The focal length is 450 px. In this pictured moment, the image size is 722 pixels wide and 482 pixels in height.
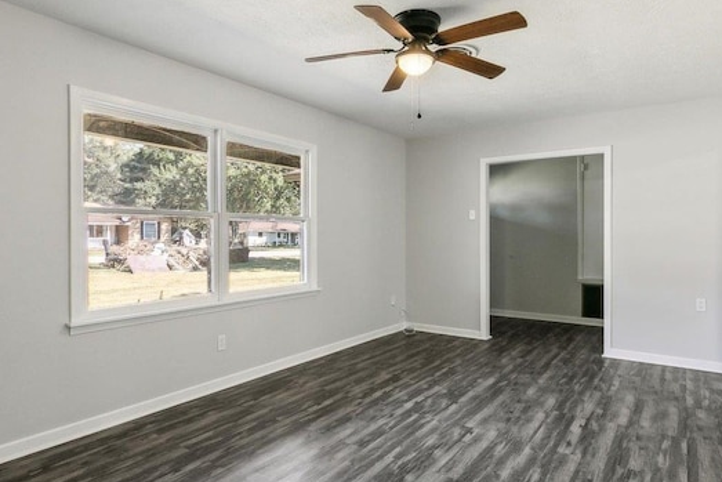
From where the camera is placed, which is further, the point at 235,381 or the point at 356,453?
the point at 235,381

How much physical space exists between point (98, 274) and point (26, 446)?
3.48 ft

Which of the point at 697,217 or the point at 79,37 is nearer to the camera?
the point at 79,37

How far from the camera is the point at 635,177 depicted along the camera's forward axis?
453 cm

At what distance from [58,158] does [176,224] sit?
0.90 m

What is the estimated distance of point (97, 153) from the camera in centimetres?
301

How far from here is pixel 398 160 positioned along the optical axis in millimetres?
5953

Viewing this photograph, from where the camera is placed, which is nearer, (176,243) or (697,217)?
(176,243)

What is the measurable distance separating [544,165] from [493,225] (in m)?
1.17

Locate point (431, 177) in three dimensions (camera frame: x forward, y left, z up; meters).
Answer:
(5.90, -0.92, 0.83)

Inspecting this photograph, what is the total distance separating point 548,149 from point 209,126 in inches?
141

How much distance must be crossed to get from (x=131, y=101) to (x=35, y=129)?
0.64 metres

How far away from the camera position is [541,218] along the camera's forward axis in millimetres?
6679

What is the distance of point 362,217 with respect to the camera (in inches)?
209

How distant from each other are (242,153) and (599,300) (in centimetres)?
516

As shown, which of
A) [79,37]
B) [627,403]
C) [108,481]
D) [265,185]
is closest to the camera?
[108,481]

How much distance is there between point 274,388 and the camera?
3.72m

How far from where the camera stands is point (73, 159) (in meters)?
2.85

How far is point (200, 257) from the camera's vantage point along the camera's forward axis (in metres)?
3.65

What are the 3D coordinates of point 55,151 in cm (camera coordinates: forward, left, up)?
(277, 186, 55)

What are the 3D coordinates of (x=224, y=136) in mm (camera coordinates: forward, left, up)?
(3769, 1135, 872)

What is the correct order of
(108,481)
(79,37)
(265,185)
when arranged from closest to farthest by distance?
(108,481), (79,37), (265,185)

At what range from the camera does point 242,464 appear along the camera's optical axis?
2.51 meters
